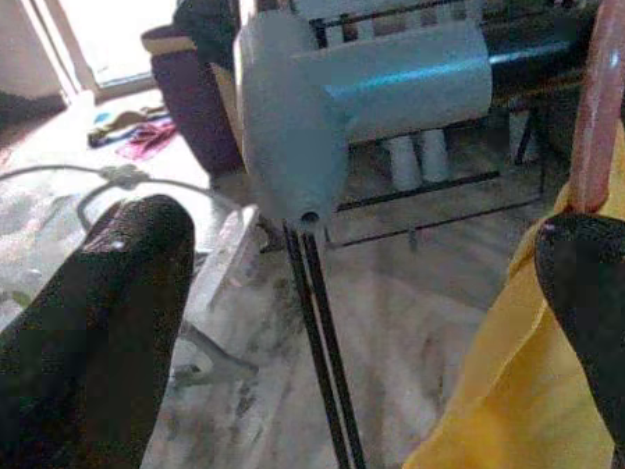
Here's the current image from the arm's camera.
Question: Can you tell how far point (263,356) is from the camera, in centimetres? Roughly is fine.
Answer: Close to 111 centimetres.

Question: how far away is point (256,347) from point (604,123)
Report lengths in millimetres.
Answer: ~1045 millimetres

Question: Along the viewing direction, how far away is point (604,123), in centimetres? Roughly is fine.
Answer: 13 centimetres from the camera.

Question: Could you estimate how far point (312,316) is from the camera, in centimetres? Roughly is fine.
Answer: That's 76 centimetres.

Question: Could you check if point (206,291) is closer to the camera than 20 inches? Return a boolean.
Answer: false

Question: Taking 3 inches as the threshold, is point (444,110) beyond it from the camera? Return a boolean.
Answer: true

